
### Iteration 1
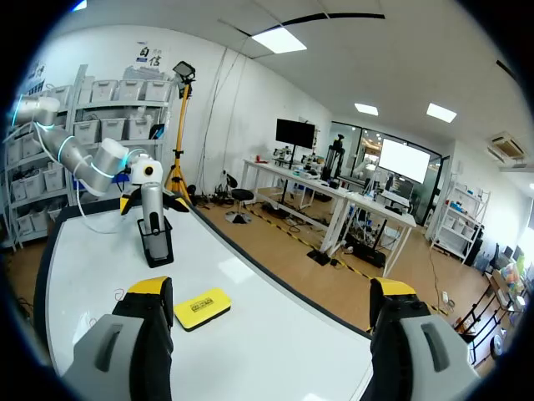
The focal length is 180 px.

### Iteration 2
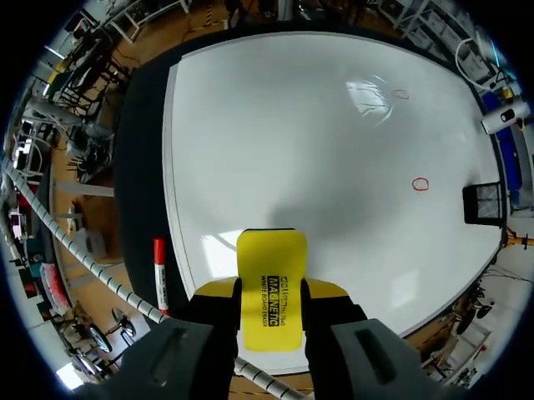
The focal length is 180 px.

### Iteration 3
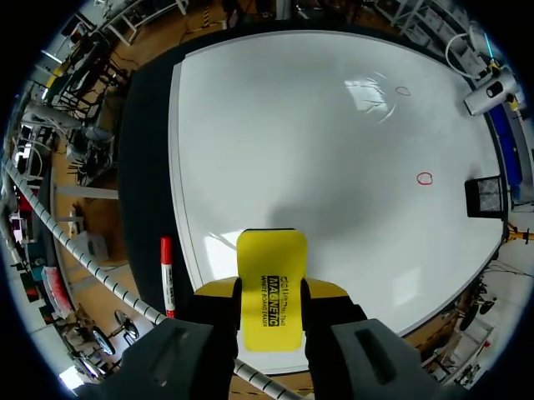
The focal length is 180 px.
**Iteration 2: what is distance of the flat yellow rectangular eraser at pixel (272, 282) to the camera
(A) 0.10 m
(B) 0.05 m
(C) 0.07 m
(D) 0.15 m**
(A)

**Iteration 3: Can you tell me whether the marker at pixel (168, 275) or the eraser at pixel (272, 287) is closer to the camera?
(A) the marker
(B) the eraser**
(B)

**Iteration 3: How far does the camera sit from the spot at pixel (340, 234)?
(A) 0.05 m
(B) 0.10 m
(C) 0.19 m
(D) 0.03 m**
(C)

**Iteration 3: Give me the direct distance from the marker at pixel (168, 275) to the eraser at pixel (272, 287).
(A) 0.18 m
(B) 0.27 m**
(A)

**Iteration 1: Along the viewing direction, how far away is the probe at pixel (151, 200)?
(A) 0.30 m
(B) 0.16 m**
(A)

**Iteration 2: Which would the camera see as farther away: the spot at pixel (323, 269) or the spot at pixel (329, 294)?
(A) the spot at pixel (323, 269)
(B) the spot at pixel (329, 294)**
(A)

